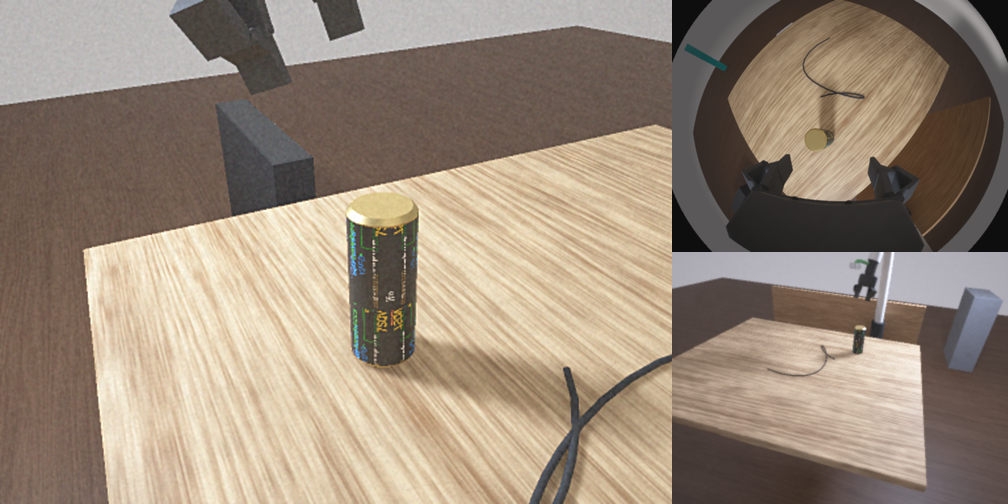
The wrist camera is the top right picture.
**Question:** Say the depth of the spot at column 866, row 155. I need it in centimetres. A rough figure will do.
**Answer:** 36 cm or so.

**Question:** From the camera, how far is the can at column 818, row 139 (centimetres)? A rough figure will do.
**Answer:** Approximately 24 cm.

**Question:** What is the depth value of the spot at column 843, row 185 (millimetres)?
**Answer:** 357 mm, roughly.

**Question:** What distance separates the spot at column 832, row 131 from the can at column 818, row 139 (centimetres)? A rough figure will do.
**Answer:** 14 cm

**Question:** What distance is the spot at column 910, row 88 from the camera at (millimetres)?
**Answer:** 360 mm or so.

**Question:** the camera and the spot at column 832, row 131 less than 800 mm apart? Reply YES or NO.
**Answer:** YES.

